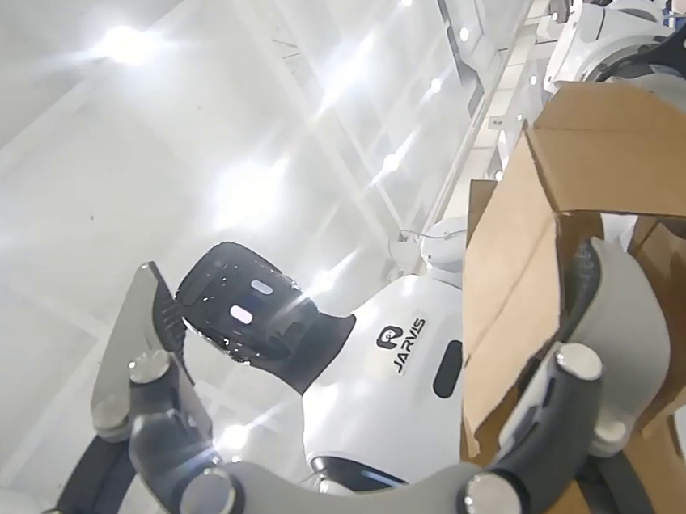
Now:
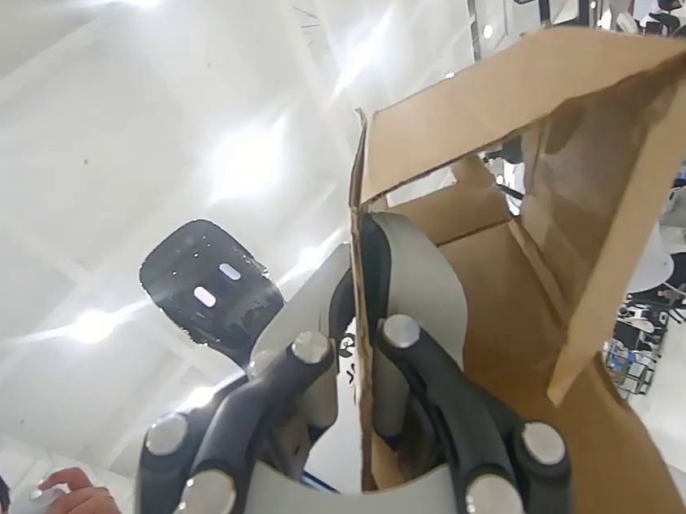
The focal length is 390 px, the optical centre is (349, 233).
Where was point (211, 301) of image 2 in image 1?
[248, 317]
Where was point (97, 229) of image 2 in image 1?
[111, 280]
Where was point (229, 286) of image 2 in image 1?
[262, 302]
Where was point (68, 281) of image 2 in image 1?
[89, 337]
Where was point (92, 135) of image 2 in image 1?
[95, 189]
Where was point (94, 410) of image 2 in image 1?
hidden
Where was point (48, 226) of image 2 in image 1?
[63, 284]
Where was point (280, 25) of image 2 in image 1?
[262, 58]
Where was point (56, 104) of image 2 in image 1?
[57, 164]
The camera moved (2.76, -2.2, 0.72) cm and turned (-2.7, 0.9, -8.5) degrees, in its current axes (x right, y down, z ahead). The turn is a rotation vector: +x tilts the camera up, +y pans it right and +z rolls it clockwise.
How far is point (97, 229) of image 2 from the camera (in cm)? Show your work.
In image 1: (111, 280)
Lens distortion: too large to triangulate
Estimated depth ≈ 293.3 cm
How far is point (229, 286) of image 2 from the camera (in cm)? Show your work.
In image 1: (262, 302)
Lens distortion: small
With the camera's turn undone = (262, 302) rotated by (2.7, -0.9, 8.5) degrees = (248, 269)
Disparity in x = 248 − 229 = 19 px
Pixels from centre = 248 − 349 = -101 px
Depth = (focal length × move right − pixels from centre × move ahead) / disparity = (390 × 2.76 − (-101) × 0.72) / 19 = (1076.4 − (-72.72)) / 19 = 1149.12 / 19 = 60.5 cm
